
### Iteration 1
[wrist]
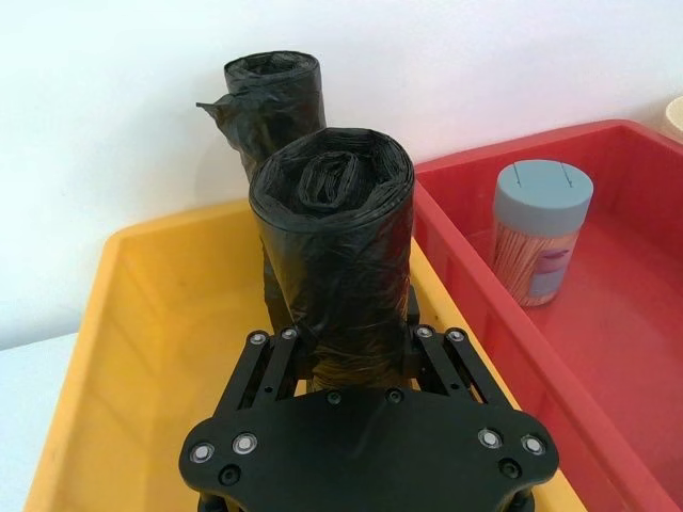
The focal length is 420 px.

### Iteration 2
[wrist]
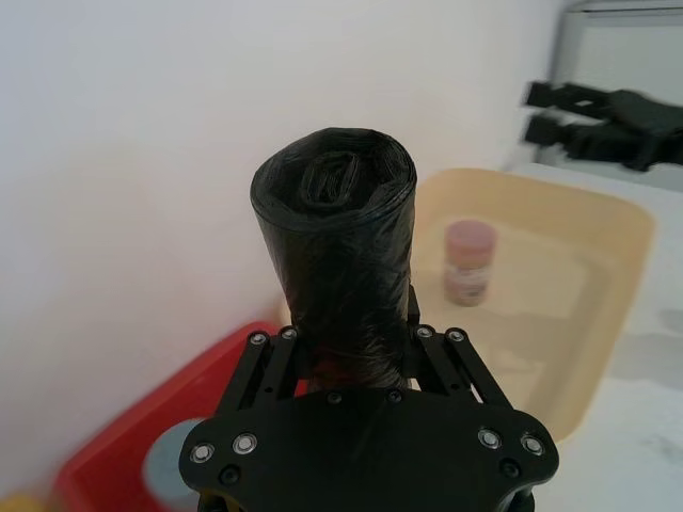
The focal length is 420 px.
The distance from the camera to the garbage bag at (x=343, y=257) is 11.1 cm.
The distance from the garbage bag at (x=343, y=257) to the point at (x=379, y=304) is 2.6 cm.
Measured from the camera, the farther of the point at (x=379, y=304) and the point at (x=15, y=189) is the point at (x=15, y=189).
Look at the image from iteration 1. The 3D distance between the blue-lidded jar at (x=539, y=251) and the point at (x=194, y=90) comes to 20.9 cm.
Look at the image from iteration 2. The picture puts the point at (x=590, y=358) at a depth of 37.1 cm.
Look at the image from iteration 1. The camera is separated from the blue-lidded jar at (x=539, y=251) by 23.6 cm.
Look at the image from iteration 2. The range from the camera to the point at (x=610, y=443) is 32.7 cm.
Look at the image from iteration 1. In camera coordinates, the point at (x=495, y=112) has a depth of 28.2 cm.
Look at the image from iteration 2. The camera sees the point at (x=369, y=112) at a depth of 40.8 cm.
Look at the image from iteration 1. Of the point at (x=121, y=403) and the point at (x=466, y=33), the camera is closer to the point at (x=121, y=403).
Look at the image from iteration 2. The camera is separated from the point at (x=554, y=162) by 74.1 cm.
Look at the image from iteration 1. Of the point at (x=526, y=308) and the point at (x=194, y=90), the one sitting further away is the point at (x=526, y=308).
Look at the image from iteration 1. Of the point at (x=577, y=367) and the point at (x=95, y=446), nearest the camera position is the point at (x=95, y=446).
